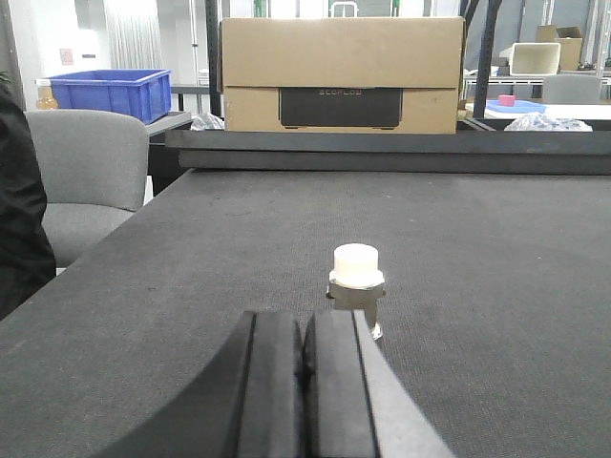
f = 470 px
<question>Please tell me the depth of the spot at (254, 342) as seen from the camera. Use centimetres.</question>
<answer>Looks like 9.1 centimetres.</answer>
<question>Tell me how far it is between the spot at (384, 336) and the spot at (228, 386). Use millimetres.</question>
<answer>Somewhere around 348 millimetres.</answer>
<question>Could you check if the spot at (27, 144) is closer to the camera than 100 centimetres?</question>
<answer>Yes</answer>
